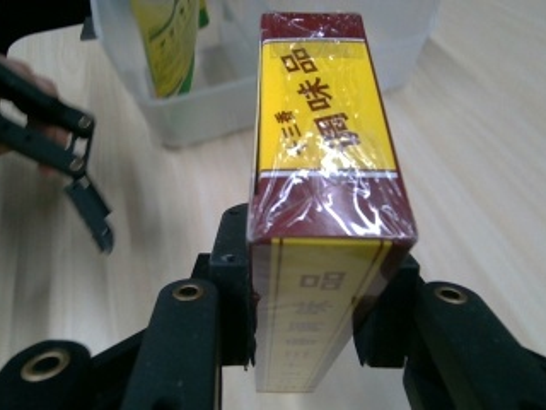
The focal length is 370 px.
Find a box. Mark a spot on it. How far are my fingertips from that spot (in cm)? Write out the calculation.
Where the fingertips would meet: pixel (289, 226), depth ≈ 11.2 cm
Box: pixel (331, 229), depth ≈ 5.2 cm
Ahead = object depth − fingertip depth = 5.2 − 11.2 = -6.0 cm
Right of the fingertips ≈ 0.1 cm
Down from the fingertips ≈ -0.3 cm
Distance = √(ahead² + right² + down²) = √((-6.0)² + 0.1² + (-0.3)²) = 6.0 cm
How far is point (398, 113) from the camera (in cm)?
29.4
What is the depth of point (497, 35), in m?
0.351
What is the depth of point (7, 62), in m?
0.180
